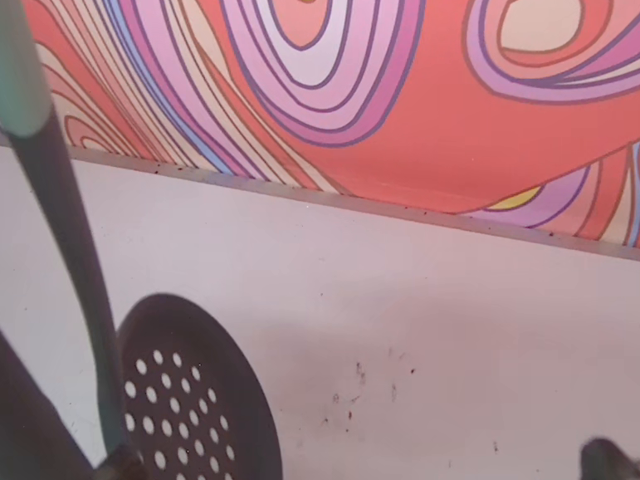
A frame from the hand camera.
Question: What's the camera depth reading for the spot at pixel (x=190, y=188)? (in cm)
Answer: The spot at pixel (x=190, y=188) is at a depth of 57.8 centimetres.

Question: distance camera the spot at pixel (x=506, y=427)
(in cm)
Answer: The camera sees the spot at pixel (x=506, y=427) at a depth of 39.5 centimetres.

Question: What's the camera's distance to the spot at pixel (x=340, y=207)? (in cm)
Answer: The spot at pixel (x=340, y=207) lies at roughly 54.6 centimetres from the camera.

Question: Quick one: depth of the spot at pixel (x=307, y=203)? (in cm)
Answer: The spot at pixel (x=307, y=203) appears at a camera distance of 55.3 centimetres.

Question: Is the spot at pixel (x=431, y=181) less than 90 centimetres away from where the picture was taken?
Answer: yes

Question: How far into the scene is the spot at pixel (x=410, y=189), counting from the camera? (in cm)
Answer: The spot at pixel (x=410, y=189) is at a depth of 55.4 centimetres.

